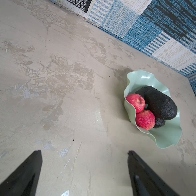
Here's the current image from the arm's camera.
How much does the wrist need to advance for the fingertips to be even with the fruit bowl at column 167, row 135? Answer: ~0.178 meters
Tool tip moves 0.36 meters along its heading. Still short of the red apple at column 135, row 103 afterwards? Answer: no
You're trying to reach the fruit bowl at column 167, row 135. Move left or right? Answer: right
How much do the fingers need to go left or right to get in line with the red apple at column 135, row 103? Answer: right 0.149 meters
